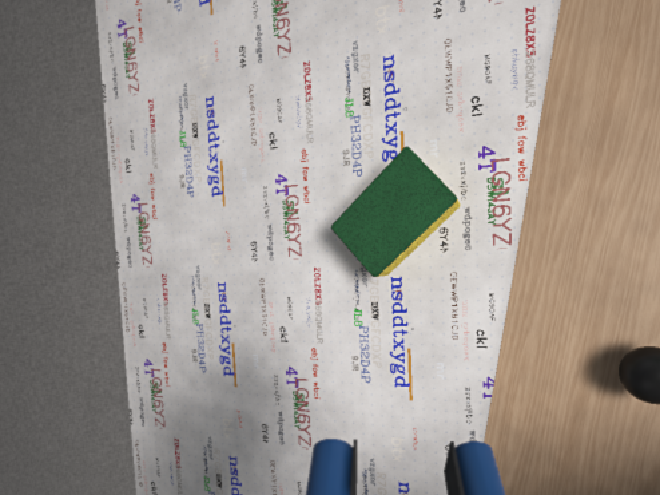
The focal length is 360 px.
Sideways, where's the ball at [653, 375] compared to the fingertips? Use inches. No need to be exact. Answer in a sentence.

Laterally, the ball at [653, 375] lies away from the gripper tips by 7 inches to the right.

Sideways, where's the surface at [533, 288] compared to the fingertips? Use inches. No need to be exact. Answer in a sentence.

Laterally, the surface at [533, 288] lies away from the gripper tips by 5 inches to the right.

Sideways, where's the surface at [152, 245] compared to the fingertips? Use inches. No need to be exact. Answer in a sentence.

Laterally, the surface at [152, 245] lies away from the gripper tips by 10 inches to the left.

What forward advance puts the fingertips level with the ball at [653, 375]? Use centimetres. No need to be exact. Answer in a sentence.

The gripper's remaining advance to be level with the ball at [653, 375] is 11 centimetres.

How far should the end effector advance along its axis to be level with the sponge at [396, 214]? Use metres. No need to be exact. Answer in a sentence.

Only counting the approach direction, the sponge at [396, 214] is forward of the fingertip plane by 0.21 metres.

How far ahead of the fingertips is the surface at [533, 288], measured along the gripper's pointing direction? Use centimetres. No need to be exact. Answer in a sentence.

The gripper's remaining advance to be level with the surface at [533, 288] is 18 centimetres.

